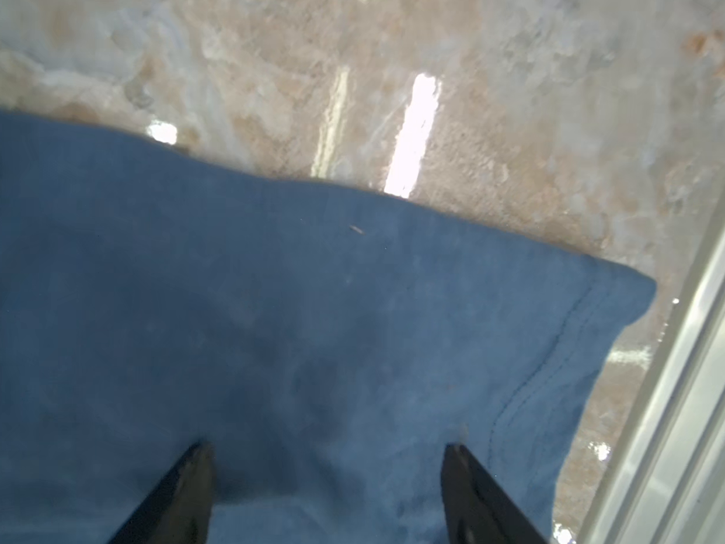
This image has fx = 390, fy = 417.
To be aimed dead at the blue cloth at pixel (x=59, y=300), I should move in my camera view up.
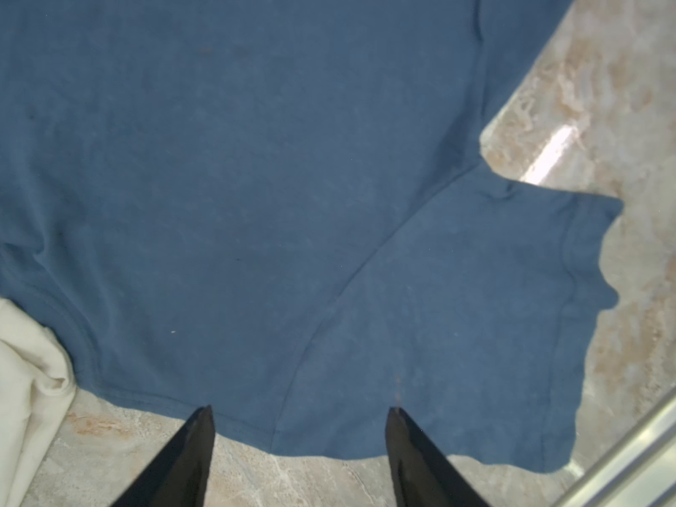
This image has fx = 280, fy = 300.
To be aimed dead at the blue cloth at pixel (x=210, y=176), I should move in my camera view up.
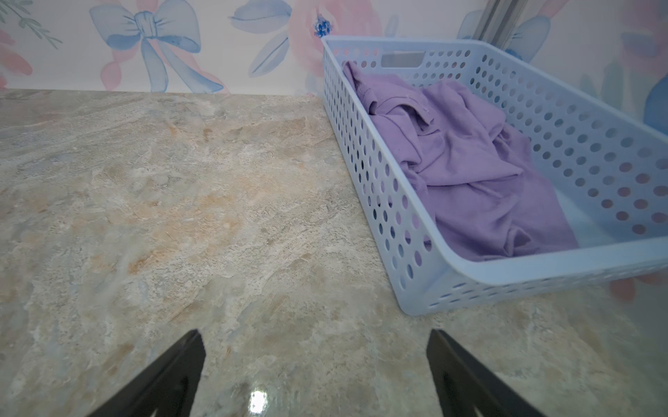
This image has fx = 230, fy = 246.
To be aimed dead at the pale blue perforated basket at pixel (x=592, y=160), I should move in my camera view up.
